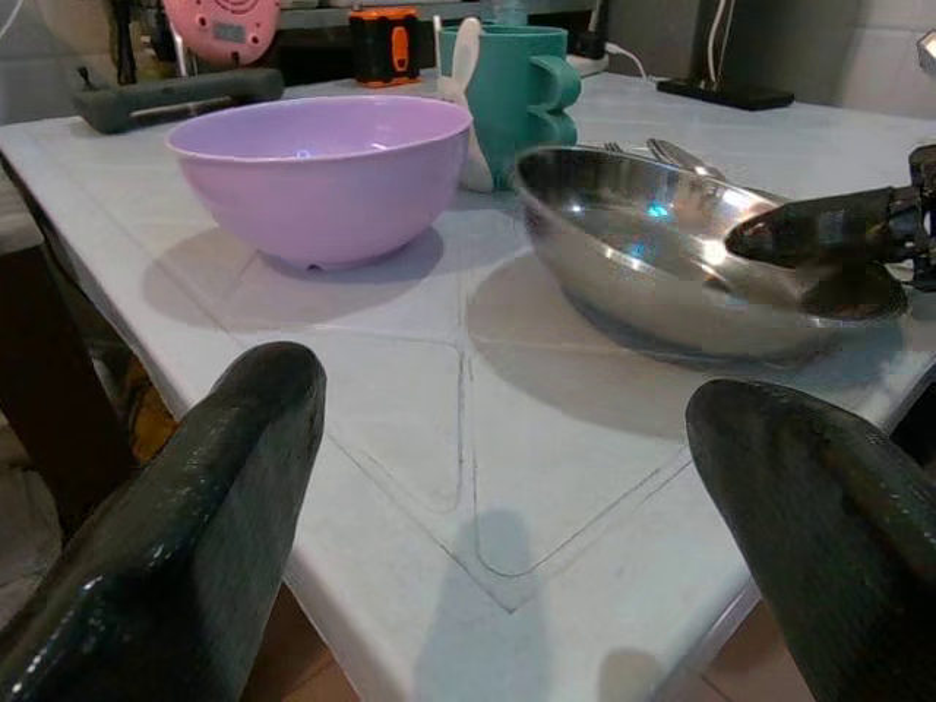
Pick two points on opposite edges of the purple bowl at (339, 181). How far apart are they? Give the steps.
Real size ≈ 12.0 cm
Edges: (193, 189), (459, 175)
Size in the image = √((459 - 193)² + (189 - 175)²) = 266 px
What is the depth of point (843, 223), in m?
0.25
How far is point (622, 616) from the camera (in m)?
0.14
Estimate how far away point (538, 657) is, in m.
0.13
